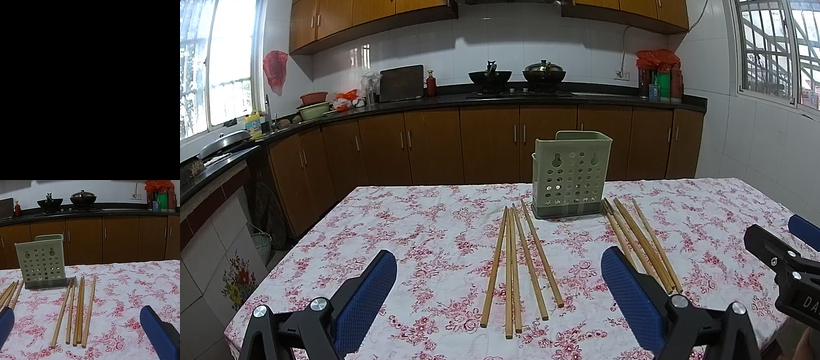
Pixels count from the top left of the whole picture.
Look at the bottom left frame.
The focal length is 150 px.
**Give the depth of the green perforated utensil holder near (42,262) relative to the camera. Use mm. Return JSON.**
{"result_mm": 407}

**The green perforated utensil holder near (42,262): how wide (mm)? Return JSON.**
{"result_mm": 127}

